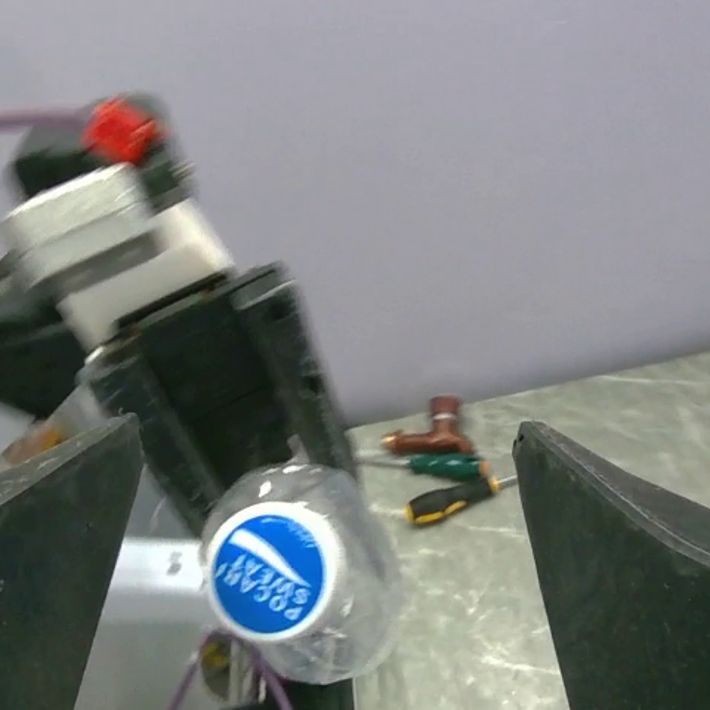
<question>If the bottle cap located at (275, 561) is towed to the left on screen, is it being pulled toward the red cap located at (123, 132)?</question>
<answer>yes</answer>
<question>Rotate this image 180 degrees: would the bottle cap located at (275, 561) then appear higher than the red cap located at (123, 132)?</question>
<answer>yes</answer>
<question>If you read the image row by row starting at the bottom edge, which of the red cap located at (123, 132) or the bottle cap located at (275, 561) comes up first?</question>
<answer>the bottle cap</answer>
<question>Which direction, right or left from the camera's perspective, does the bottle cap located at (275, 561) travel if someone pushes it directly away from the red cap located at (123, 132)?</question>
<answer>right</answer>
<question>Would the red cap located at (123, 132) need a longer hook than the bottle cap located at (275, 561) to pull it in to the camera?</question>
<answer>yes</answer>
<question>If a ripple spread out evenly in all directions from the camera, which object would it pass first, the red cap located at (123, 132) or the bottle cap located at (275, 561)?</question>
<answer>the bottle cap</answer>
